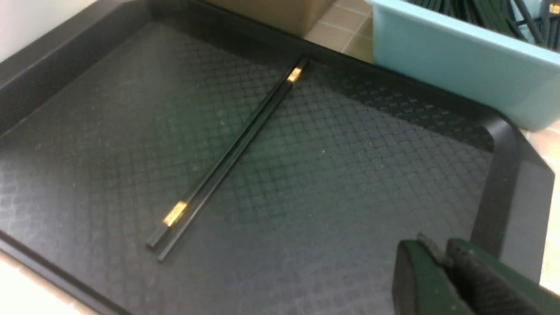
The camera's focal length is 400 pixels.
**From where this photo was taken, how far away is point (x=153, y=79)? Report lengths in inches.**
14.8 inches.

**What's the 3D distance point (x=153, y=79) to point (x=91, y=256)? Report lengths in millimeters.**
Somewhere around 176 millimeters.

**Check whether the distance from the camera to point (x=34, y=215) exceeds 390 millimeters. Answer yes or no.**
No

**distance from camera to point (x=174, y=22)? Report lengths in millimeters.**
It's roughly 428 millimeters from the lens.

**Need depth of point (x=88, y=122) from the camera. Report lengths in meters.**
About 0.342 meters.

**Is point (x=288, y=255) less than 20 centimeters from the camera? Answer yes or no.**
No

